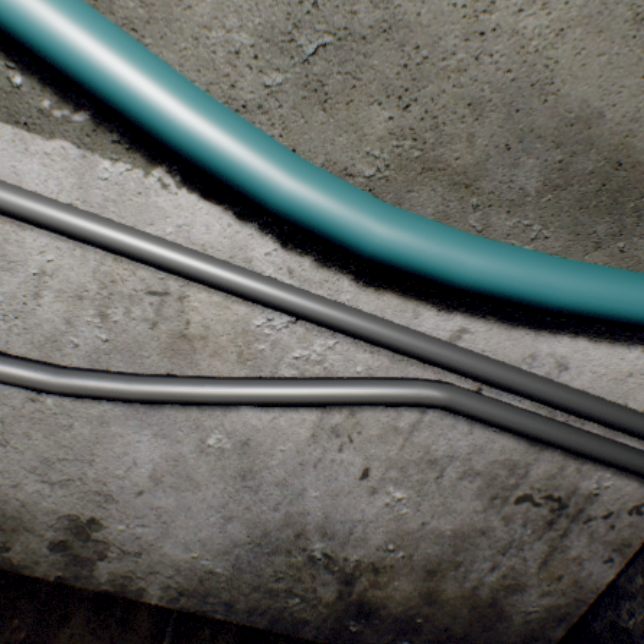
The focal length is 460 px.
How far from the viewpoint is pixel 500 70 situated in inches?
33.9

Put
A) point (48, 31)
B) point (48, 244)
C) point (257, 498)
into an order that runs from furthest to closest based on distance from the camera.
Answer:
point (257, 498) > point (48, 244) > point (48, 31)

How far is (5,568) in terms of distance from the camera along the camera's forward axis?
1423mm

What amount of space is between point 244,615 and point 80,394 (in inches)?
37.9

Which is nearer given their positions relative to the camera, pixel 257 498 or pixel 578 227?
pixel 578 227

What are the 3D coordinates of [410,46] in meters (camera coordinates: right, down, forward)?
(0.17, -0.52, 0.84)

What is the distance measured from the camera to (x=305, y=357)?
1.15m

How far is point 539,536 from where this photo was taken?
1.44m

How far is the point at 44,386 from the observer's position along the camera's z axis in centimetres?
103

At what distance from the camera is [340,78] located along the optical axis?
0.87 metres

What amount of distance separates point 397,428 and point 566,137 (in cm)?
79

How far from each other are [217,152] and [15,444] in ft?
3.24

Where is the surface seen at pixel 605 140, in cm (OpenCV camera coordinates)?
(58, -37, 93)

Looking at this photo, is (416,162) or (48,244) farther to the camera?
(48,244)

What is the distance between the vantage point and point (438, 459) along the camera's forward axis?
4.27 ft

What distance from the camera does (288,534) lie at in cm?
140

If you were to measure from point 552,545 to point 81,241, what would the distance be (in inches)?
61.0

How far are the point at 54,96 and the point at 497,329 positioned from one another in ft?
3.56

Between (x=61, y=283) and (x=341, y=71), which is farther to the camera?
(x=61, y=283)

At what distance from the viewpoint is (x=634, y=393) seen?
1222mm

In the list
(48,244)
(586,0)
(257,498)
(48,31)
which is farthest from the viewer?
(257,498)

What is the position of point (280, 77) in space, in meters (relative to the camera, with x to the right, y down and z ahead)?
(-0.08, -0.48, 0.86)

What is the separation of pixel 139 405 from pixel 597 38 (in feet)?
4.22
